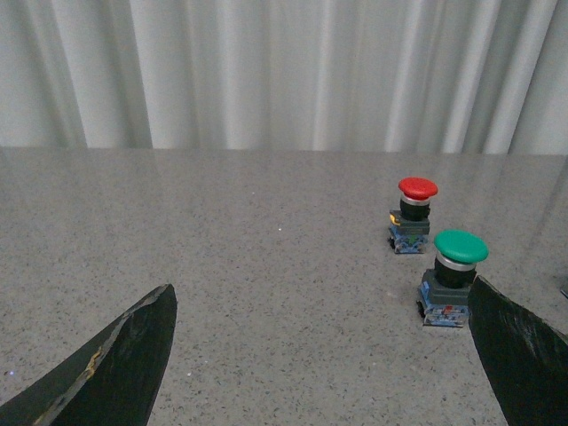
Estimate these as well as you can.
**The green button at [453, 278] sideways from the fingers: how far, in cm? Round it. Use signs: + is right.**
12

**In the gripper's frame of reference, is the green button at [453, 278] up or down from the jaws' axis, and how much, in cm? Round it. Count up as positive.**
-10

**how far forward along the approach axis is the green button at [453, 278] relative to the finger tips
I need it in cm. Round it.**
13

